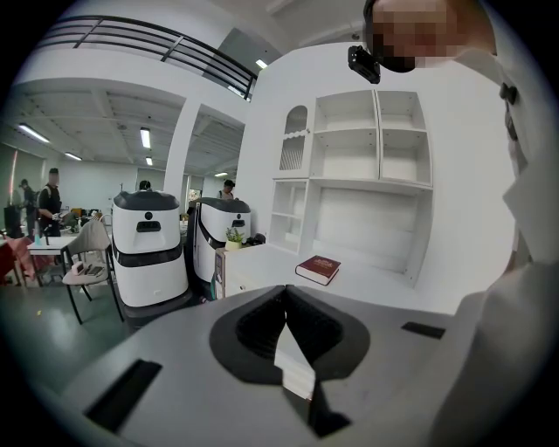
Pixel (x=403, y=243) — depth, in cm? 69 cm
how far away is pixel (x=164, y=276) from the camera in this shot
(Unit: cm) 76 cm
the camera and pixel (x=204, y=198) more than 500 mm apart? yep
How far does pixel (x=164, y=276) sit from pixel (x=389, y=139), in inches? 71 in
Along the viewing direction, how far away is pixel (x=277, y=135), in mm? 1378 mm
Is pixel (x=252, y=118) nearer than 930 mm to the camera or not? nope
